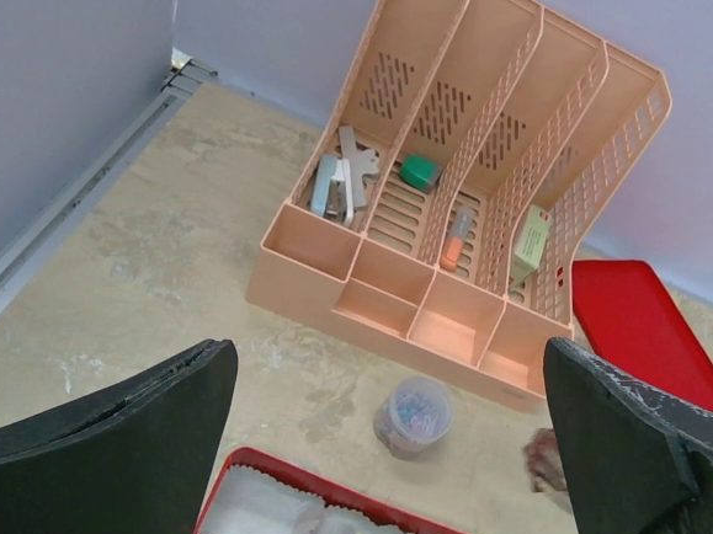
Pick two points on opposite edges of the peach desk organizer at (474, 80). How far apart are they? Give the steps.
Real size ≈ 41.1 cm
Edge pixels: (388, 356), (539, 4)
Size in pixels = sqrt((539 - 388)^2 + (356 - 4)^2) = 383 px
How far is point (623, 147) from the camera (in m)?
0.612
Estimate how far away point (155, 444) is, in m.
0.101
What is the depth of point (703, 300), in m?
0.858
